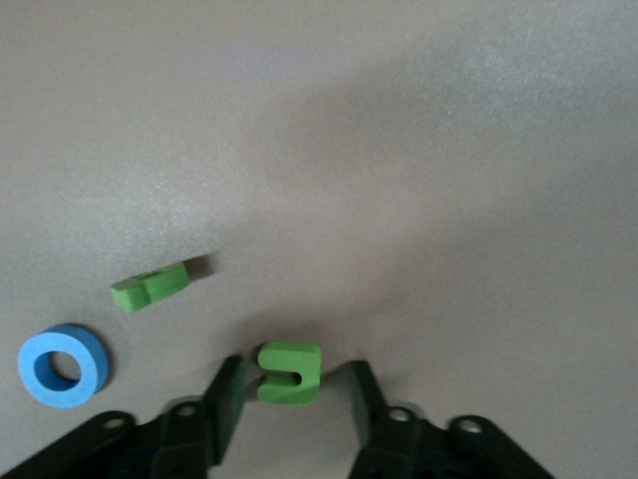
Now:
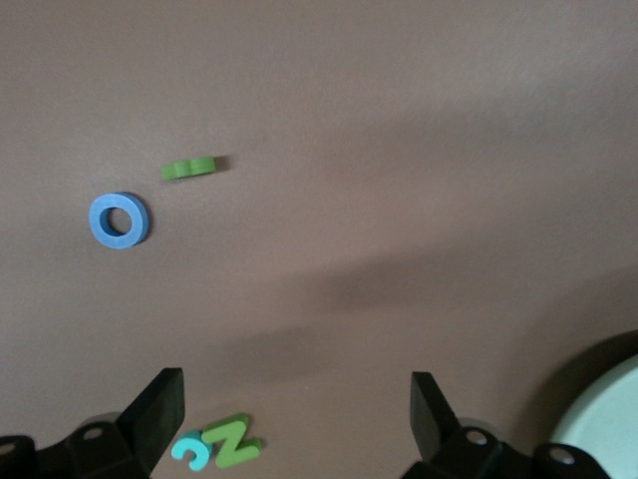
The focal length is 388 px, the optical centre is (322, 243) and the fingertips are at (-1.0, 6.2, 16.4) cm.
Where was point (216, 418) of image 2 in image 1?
out of view
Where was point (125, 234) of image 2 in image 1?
[75, 384]
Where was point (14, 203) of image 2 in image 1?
out of view
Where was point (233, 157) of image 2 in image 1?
[215, 254]
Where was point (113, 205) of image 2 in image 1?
[50, 348]
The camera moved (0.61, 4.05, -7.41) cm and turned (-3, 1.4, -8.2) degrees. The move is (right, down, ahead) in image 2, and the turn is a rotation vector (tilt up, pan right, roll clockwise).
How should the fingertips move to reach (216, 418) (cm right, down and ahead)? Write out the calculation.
In image 1: out of view, so can't triangulate
Depth: about 26.5 cm
Right of the camera = (x - centre x) * depth / focal length = (216 - 322) * 26.5 / 388 = -7.2 cm
Down from the camera = (y - centre y) * depth / focal length = (418 - 243) * 26.5 / 388 = 12.0 cm
From the fingertips = (right, down, depth) - fingertips = (-7.2, 12.0, 26.5) - (-1.0, 6.2, 16.4) = (-6.2, 5.8, 10.1) cm
Between the fingers? no
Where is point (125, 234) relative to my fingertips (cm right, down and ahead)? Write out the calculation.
In image 1: (75, 384)
Lens distortion: small
Without the rotation = (75, 384) rotated by (3, -1.4, 8.2) degrees = (49, 327)
Shift in y = 327 - 234 = 93 px
Pixels from centre = 327 - 243 = 84 px
Depth = (focal length * move down - pixels from centre * move ahead) / shift = (388 * 4.05 - 84 * (-7.41)) / 93 = (1571.4 - (-622.44)) / 93 = 2193.84 / 93 = 23.6 cm
Right of the camera = (x - centre x) * depth / focal length = (125 - 322) * 23.6 / 388 = -12.0 cm
Down from the camera = (y - centre y) * depth / focal length = (234 - 243) * 23.6 / 388 = -0.5 cm
From the fingertips = (right, down, depth) - fingertips = (-12.0, -0.5, 23.6) - (-1.0, 6.2, 16.4) = (-11.0, -6.7, 7.2) cm
Between the fingers? no
